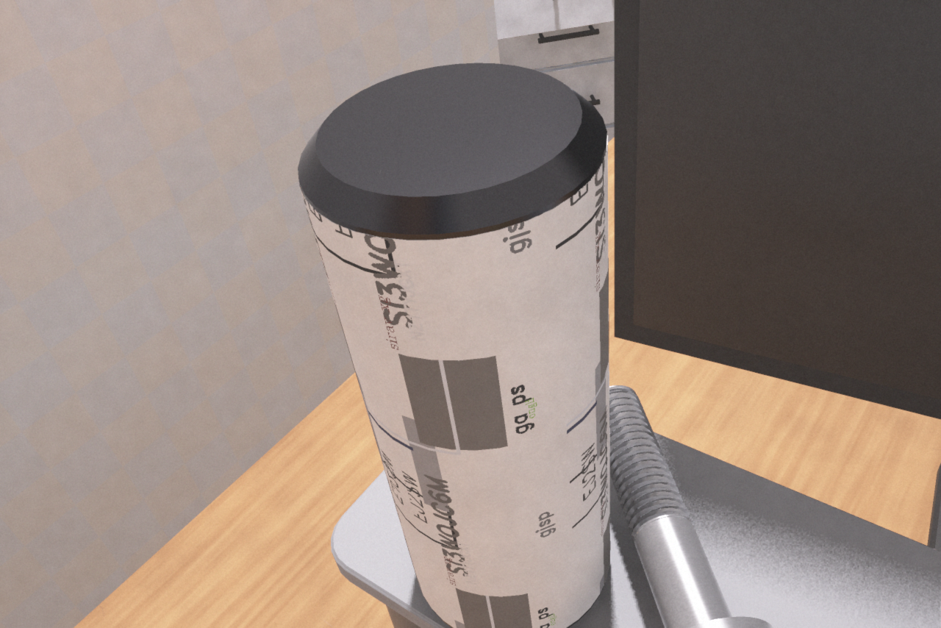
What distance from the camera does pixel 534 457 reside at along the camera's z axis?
0.513 feet

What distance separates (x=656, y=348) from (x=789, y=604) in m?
0.308

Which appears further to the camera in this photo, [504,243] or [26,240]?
[26,240]

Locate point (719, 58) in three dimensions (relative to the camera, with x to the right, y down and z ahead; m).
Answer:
(0.081, -0.084, 0.266)

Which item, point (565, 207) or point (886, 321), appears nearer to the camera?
point (565, 207)

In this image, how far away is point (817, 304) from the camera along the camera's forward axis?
309 mm

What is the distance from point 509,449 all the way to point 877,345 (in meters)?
0.214

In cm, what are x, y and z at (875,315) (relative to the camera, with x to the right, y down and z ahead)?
(14.9, 0.0, 30.0)

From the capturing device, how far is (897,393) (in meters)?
0.318

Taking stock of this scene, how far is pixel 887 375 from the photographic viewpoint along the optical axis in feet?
1.031

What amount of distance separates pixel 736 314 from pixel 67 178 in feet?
1.617

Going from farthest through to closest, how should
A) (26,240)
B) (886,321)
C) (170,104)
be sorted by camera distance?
1. (170,104)
2. (26,240)
3. (886,321)

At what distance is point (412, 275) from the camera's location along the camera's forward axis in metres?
0.126

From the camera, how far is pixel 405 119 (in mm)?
139

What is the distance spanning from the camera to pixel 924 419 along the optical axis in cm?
44.4

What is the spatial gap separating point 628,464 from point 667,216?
0.129 metres

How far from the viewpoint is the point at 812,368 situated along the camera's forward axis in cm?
33.0
